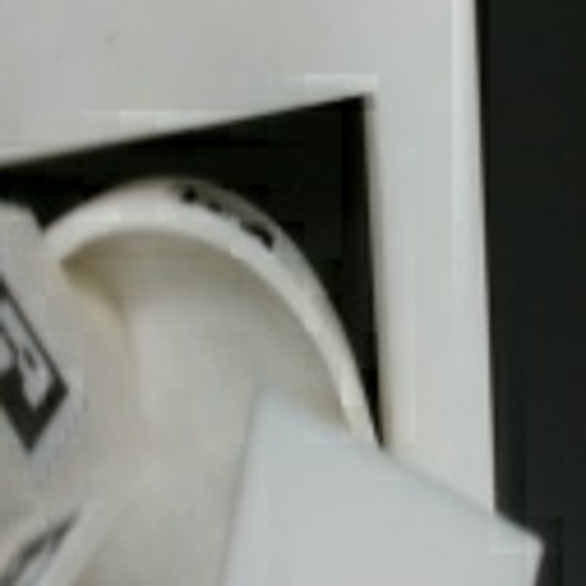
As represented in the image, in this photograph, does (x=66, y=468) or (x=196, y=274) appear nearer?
(x=66, y=468)

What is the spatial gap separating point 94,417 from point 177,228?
0.026 meters

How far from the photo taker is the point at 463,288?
0.142 m

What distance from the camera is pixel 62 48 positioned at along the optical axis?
0.138 metres

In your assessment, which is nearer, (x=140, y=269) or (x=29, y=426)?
(x=29, y=426)

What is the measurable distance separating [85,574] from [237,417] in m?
0.043

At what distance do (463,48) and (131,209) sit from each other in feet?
0.220

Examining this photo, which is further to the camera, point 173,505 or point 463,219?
point 173,505

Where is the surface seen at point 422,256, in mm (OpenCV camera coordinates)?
(25, -4, 142)

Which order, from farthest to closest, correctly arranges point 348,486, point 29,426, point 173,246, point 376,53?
1. point 173,246
2. point 376,53
3. point 29,426
4. point 348,486

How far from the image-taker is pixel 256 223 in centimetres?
15.2

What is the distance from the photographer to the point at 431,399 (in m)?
0.145

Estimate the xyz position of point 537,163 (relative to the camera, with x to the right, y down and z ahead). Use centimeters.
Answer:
(5.8, -1.7, 17.0)

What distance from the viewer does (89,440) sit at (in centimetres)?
12.8

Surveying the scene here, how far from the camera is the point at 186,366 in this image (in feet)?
0.568

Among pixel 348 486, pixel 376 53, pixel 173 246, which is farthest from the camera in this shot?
pixel 173 246

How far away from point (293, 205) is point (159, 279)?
0.104 ft

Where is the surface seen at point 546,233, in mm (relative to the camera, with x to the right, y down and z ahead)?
(61, -8, 172)

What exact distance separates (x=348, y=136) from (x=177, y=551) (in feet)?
0.228

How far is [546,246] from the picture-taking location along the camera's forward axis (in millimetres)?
172

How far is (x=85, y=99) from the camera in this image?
139 millimetres

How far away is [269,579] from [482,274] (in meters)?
0.071

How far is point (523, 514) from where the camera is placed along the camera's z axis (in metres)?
0.179
